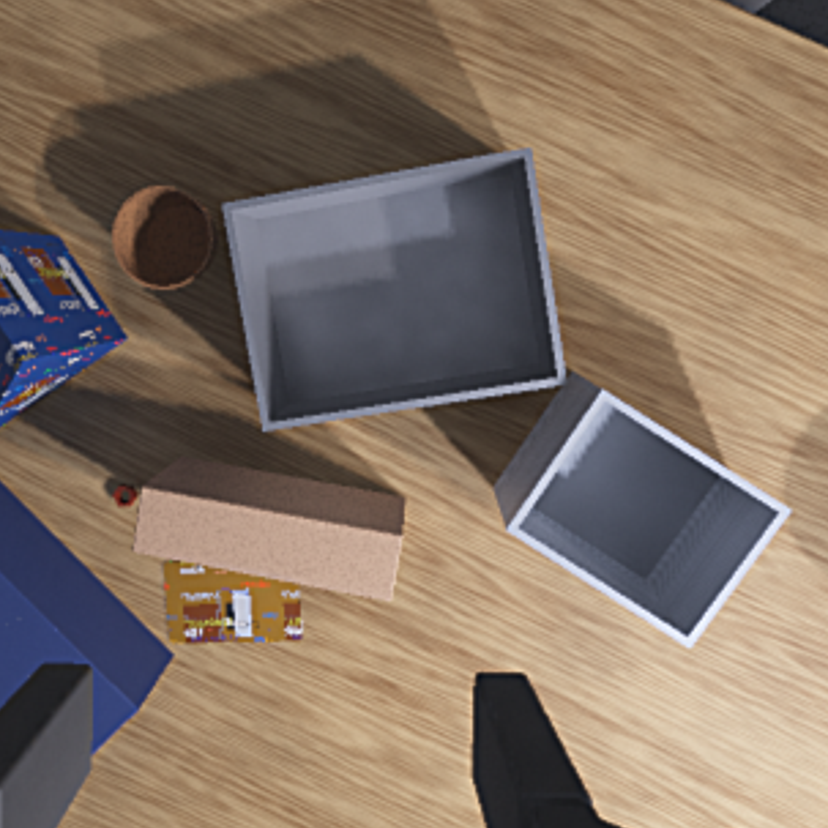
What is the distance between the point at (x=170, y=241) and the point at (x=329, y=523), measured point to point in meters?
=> 0.199
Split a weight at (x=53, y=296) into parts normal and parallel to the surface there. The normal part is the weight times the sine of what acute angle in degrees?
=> 0
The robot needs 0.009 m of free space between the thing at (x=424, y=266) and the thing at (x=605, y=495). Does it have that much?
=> yes
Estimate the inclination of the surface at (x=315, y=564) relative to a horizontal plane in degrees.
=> 0
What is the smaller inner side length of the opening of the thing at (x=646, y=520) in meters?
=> 0.078
